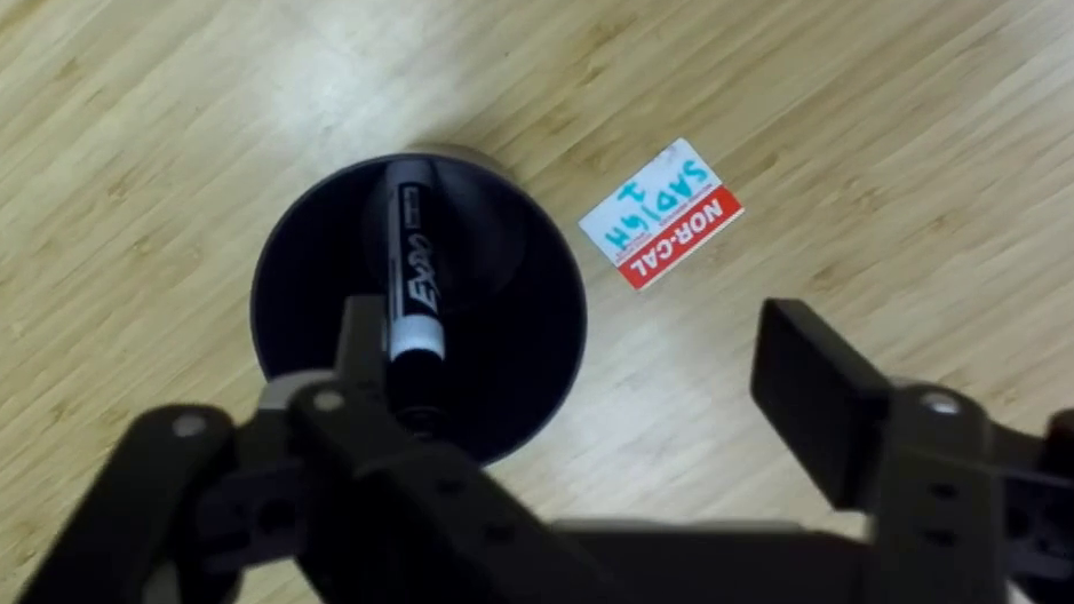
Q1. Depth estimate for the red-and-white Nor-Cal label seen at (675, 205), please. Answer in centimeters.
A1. I'd say 32.4 cm.

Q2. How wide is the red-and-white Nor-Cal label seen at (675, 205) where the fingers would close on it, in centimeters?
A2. It measures about 5.1 cm.

